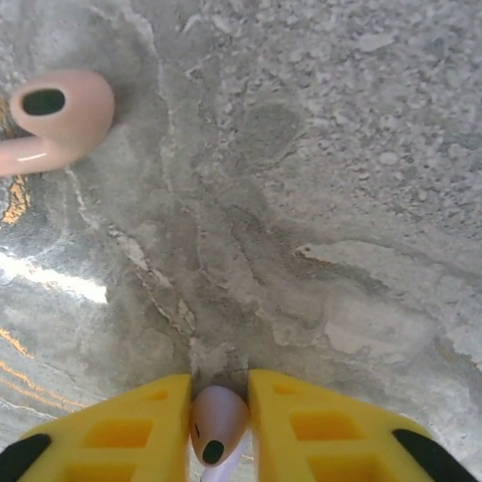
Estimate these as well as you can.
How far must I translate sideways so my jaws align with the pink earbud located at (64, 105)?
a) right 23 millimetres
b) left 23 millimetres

b

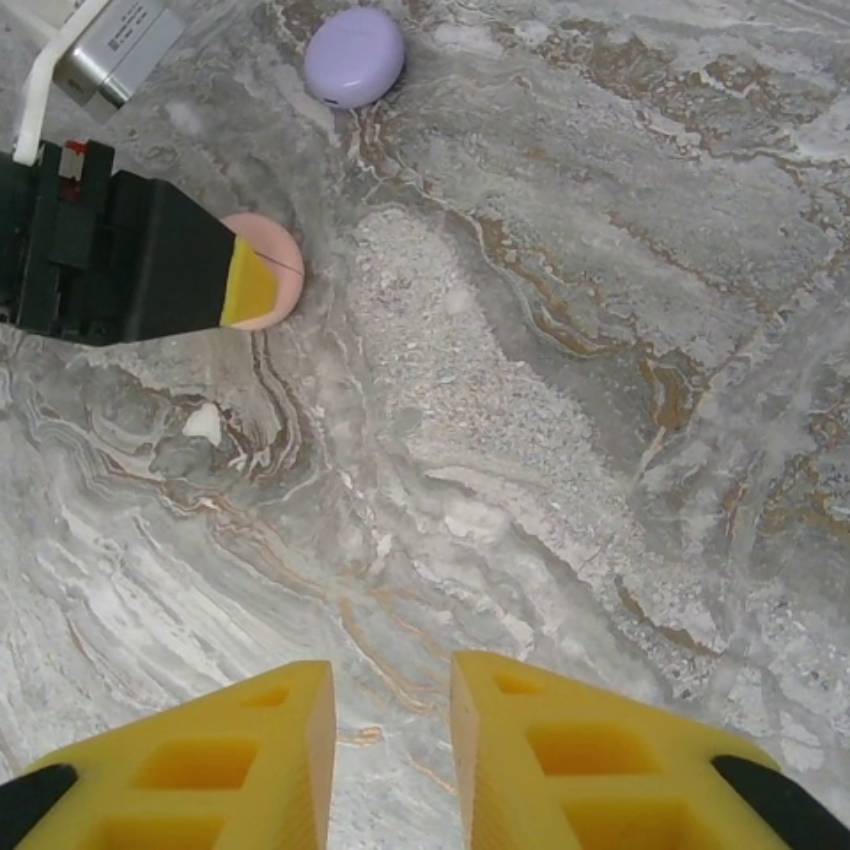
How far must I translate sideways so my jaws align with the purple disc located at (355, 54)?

Left 13 millimetres.

